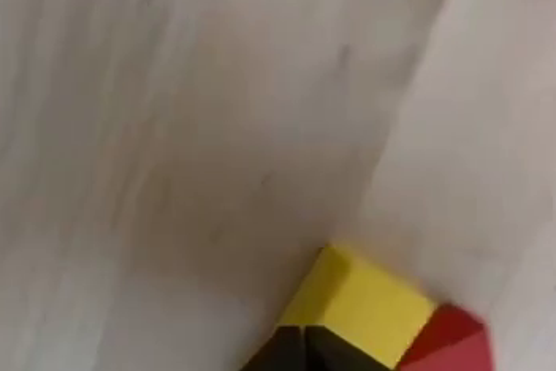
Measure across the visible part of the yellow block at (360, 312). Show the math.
True size: about 2.9 cm
Opposite edges: (305, 281), (411, 341)
Size in the image = sqrt((411 - 305)^2 + (341 - 281)^2) = 122 px
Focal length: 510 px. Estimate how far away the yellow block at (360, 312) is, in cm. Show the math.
Depth = focal length * true size / size in the image = 510 * 2.9 / 122 = 12.1 cm
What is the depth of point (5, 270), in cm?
10.8
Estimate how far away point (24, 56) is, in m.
0.094
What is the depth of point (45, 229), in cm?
10.7
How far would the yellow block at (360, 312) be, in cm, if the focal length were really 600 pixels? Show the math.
Depth = focal length * true size / size in the image = 600 * 2.9 / 122 = 14.3 cm
